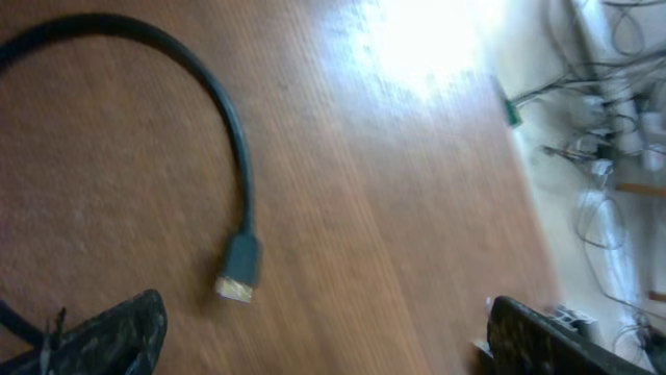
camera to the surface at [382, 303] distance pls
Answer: ~18.3 cm
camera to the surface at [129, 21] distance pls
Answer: ~15.7 cm
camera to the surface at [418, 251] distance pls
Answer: ~18.7 cm
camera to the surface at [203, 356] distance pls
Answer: ~16.5 cm
